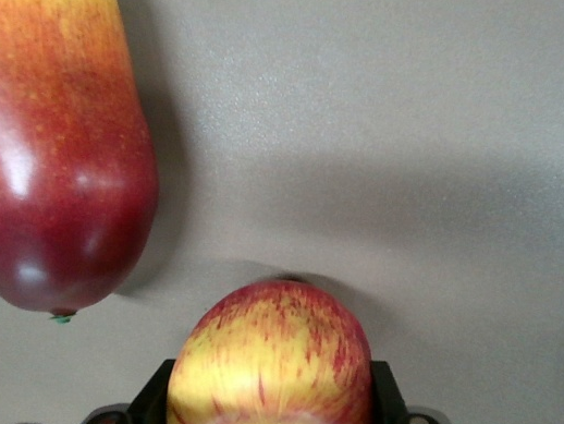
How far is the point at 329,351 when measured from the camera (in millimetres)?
124

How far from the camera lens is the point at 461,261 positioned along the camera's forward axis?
16.3 cm

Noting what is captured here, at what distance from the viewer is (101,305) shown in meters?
0.191

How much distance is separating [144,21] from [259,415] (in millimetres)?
149

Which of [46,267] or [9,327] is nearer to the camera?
[46,267]

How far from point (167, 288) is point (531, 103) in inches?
6.39

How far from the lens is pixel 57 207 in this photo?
12.9 cm

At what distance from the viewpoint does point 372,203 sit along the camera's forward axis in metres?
0.166

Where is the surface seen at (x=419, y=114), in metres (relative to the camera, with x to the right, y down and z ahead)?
(0.052, -0.036, 0.158)

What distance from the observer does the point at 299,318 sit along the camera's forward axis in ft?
0.430

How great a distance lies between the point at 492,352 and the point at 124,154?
0.158 metres

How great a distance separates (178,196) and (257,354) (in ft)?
0.272

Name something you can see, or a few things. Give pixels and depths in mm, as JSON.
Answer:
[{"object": "little red apple", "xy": [270, 394], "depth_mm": 116}, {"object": "mango", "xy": [46, 141], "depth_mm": 126}]

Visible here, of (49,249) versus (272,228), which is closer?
(49,249)

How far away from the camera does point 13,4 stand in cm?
12.7

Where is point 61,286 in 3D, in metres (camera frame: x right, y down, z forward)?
(-0.072, 0.024, 0.139)

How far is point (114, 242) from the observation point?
0.463ft

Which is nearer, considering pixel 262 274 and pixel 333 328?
pixel 333 328
